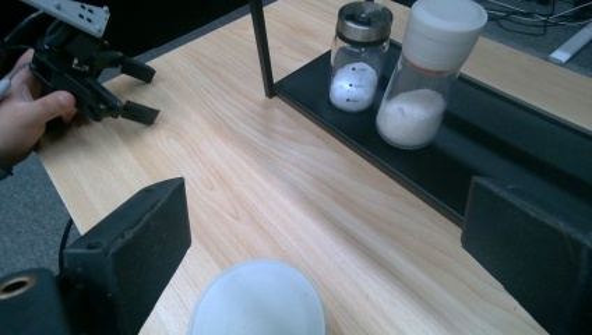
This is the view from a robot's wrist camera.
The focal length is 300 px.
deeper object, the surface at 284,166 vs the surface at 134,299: the surface at 284,166
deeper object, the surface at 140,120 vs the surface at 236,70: the surface at 236,70
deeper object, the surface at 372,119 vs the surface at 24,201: the surface at 24,201
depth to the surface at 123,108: 346 millimetres
